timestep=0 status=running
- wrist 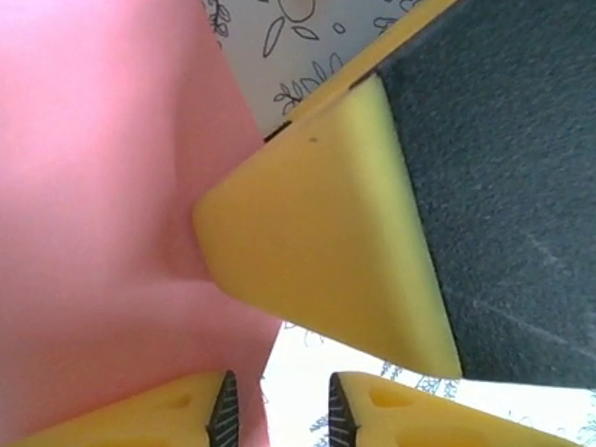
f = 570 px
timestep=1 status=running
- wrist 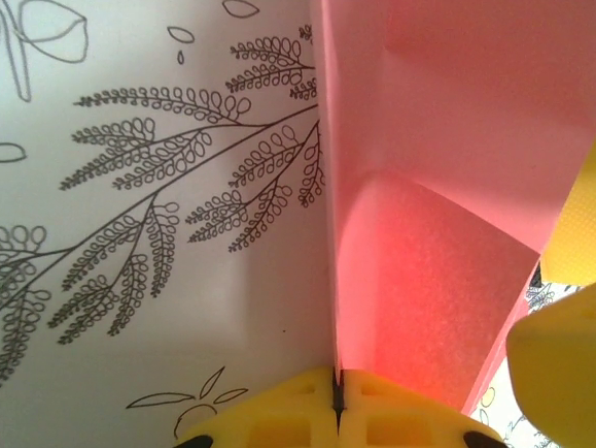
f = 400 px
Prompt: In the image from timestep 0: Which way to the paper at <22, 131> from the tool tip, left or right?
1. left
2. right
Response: 1.

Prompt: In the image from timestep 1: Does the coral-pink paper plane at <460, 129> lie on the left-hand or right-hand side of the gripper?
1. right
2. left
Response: 1.

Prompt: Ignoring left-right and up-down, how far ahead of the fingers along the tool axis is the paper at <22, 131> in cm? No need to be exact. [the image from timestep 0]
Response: 1 centimetre.

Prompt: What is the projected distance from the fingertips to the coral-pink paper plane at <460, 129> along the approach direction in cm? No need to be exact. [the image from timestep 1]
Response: 3 centimetres.

